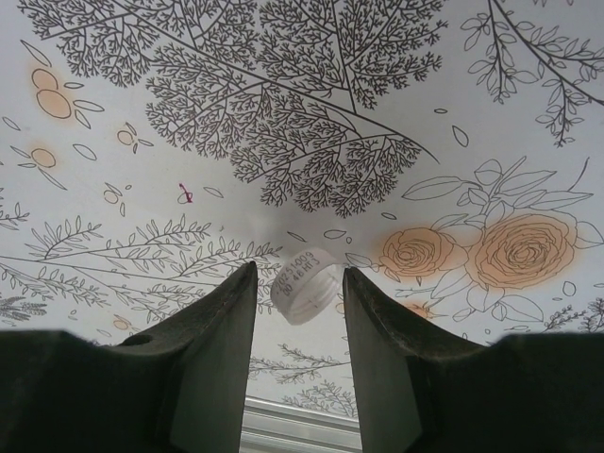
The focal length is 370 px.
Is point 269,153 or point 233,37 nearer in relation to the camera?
point 233,37

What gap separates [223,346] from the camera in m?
0.09

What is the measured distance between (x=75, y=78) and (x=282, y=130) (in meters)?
0.07

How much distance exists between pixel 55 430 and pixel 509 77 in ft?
0.42

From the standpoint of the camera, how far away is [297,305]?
13.9 cm

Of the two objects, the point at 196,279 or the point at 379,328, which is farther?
the point at 196,279

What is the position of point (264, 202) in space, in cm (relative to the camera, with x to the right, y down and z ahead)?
(-1.5, -0.9, 14.1)

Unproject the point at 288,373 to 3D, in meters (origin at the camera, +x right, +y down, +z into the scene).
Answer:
(-0.009, 0.084, 0.209)

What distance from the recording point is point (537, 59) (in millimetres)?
104

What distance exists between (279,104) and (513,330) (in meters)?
0.15

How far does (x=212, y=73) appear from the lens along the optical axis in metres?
0.11

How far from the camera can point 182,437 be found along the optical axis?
66mm

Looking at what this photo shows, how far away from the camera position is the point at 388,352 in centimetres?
6.9

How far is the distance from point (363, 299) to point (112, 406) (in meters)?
0.07

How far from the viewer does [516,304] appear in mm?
162

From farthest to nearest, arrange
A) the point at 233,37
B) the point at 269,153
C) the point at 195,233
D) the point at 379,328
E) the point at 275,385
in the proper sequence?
the point at 275,385 > the point at 195,233 > the point at 269,153 > the point at 233,37 > the point at 379,328

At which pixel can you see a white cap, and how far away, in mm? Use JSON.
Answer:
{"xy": [304, 288], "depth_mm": 136}

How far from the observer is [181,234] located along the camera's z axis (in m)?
0.15
